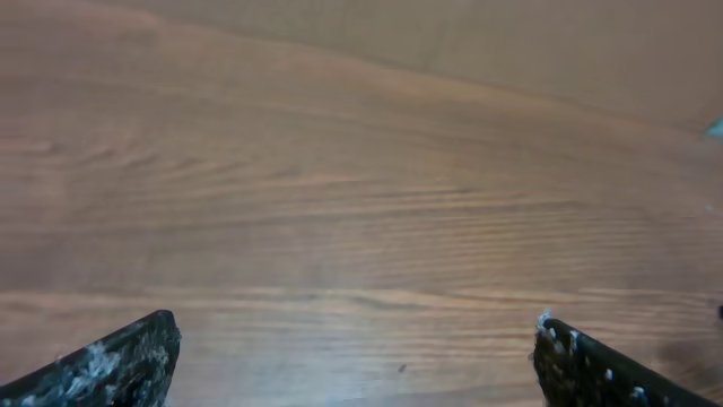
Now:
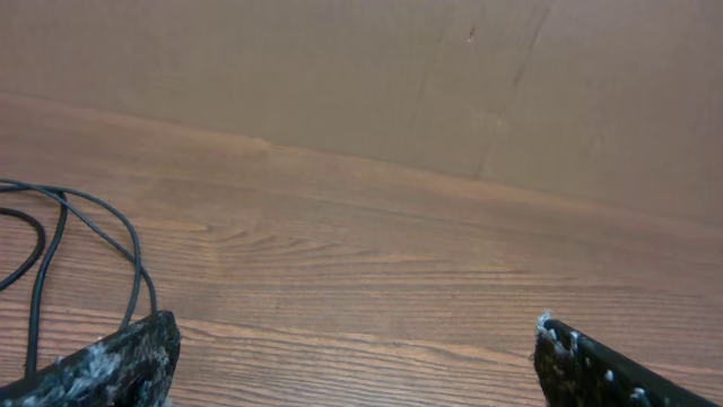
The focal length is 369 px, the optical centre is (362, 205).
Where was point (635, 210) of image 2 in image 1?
[593, 112]
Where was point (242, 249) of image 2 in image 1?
[105, 177]
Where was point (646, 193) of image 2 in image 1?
[607, 93]
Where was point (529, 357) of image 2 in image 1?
[465, 297]
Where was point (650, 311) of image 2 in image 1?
[594, 230]
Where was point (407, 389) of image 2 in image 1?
[318, 355]
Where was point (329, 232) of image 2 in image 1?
[234, 147]
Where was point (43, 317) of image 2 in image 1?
out of view
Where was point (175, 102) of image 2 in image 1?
out of view
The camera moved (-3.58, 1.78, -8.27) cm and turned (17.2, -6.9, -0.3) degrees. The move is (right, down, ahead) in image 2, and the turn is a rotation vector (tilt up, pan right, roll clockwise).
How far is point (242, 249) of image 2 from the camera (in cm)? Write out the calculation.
Match in image 1: (105, 177)
Lens distortion: small
Without the rotation = (105, 177) rotated by (-17.2, 6.9, 0.3) degrees = (162, 286)
Disparity in x = 162 - 242 = -80 px
Pixels from centre = 162 - 362 = -200 px
Depth = (focal length * move right - pixels from centre * move ahead) / disparity = (369 * (-3.58) - (-200) * (-8.27)) / (-80) = (-1321.02 - 1654) / (-80) = -2975.02 / (-80) = 37.2 cm
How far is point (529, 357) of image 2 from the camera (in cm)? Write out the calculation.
Match in image 1: (465, 297)
Lens distortion: small
Without the rotation = (465, 297) rotated by (-17.2, 6.9, 0.3) degrees = (533, 437)
Disparity in y = 437 - 357 = 80 px
Pixels from centre = 437 - 205 = 232 px
Depth = (focal length * move down - pixels from centre * move ahead) / disparity = (369 * 1.78 - 232 * (-8.27)) / 80 = (656.82 - (-1918.64)) / 80 = 2575.46 / 80 = 32.2 cm
